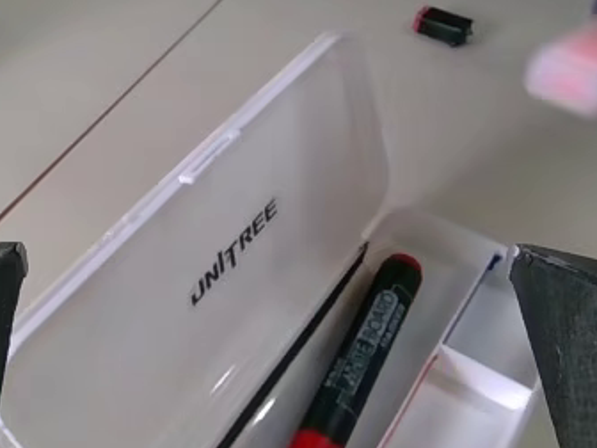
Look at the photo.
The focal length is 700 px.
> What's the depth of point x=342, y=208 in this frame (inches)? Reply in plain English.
11.9 in.
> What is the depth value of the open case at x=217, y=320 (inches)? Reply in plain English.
Approximately 9.7 in.
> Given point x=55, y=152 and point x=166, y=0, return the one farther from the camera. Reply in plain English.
Point x=166, y=0 is farther.
